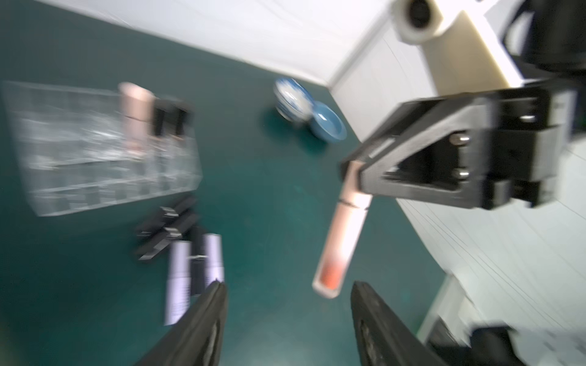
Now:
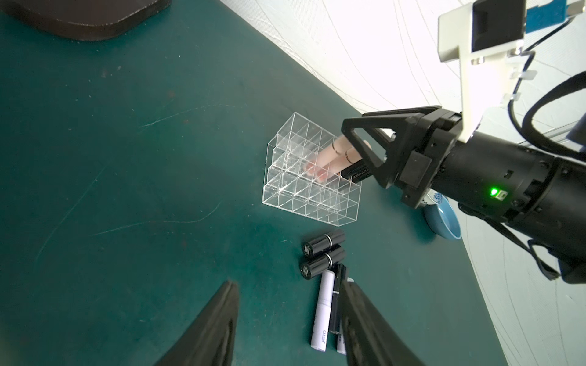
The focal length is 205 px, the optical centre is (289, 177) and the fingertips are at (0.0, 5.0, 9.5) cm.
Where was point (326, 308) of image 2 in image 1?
[179, 280]
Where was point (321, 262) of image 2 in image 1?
[161, 238]
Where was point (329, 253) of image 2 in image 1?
[172, 224]
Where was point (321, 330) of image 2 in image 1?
[172, 305]
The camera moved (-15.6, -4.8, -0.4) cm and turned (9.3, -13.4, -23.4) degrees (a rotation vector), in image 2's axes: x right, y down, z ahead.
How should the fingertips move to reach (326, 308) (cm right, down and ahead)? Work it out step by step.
Same point in image 1: (179, 280)
Lens distortion: small
Without the rotation = (179, 280) rotated by (-9.3, 13.4, 23.4) degrees = (192, 267)
Parallax in x = 192 − 326 = -134 px
Pixels from centre = 192 − 289 = -97 px
Depth = (focal length × move right − pixels from centre × move ahead) / parallax = (205 × (-15.6) − (-97) × (-0.4)) / (-134) = (-3198 − 38.8) / (-134) = -3236.8 / (-134) = 24.2 cm
Right of the camera ≈ 4.4 cm
Down from the camera ≈ 14.6 cm
Offset = (right, down, depth) − fingertips = (4.4, 14.6, 24.2) − (0.0, 5.0, 9.5) = (4.4, 9.6, 14.7) cm
Between the fingers? no
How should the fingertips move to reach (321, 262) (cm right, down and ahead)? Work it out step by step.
Same point in image 1: (161, 238)
Lens distortion: small
Without the rotation = (161, 238) rotated by (-9.3, 13.4, 23.4) degrees = (197, 222)
Parallax in x = 197 − 321 = -124 px
Pixels from centre = 197 − 289 = -92 px
Depth = (focal length × move right − pixels from centre × move ahead) / parallax = (205 × (-15.6) − (-92) × (-0.4)) / (-124) = (-3198 − 36.8) / (-124) = -3234.8 / (-124) = 26.1 cm
Right of the camera ≈ 4.1 cm
Down from the camera ≈ 10.2 cm
Offset = (right, down, depth) − fingertips = (4.1, 10.2, 26.1) − (0.0, 5.0, 9.5) = (4.1, 5.2, 16.6) cm
Between the fingers? no
